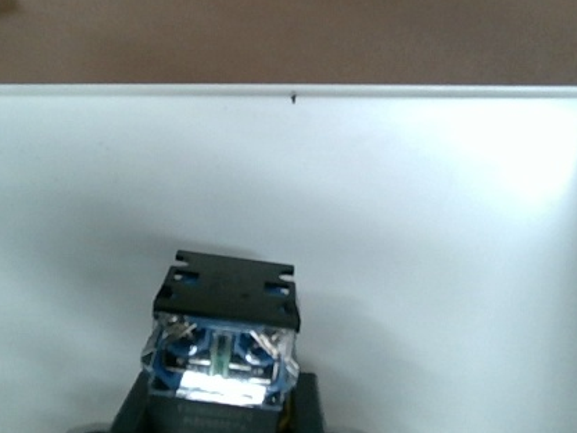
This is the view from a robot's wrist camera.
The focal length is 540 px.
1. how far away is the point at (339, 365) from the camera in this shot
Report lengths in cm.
18.8
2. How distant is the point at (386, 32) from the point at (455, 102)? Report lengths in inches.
8.8
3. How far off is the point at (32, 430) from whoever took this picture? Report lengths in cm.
20.5
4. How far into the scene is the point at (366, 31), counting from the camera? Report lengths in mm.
369
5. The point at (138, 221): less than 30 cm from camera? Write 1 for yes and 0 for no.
1
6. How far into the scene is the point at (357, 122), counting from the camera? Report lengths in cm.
17.0
